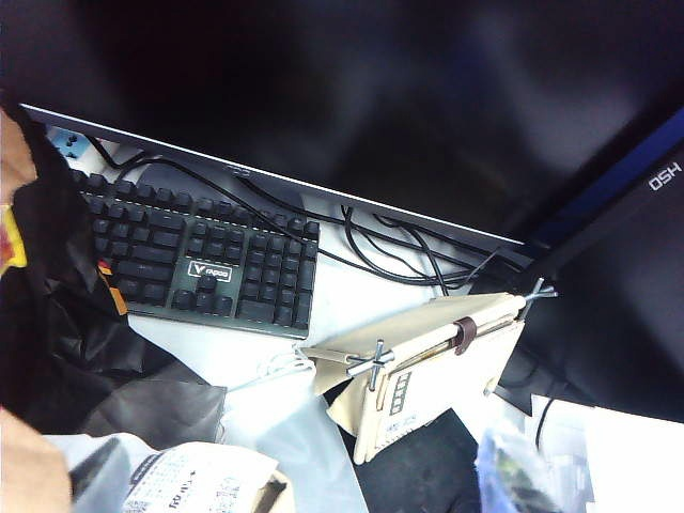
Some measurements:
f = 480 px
### Work out how far the spot at (527,304) is from the spot at (302,216). Measure in inches. Roughly is fine.
11 in

### Say the depth of the spot at (410,460). Measure in inches. Roughly is fine.
20 in

### Give the depth of the spot at (302,216) relative to the camera. Measure in inches. Roughly is fine.
23 in

### 10 in: is the spot at (450,469) farther than that from the camera? Answer yes or no.
yes

### Guess how far the spot at (410,204) is from the lens. Measure in inches. Roughly is fine.
19 in

